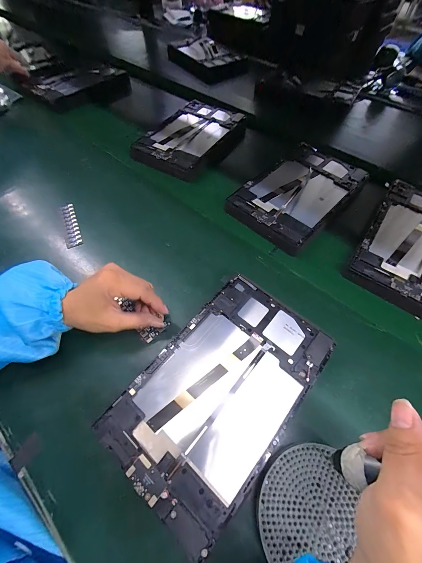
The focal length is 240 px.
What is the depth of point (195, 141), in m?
0.496
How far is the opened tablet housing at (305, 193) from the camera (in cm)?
42.3
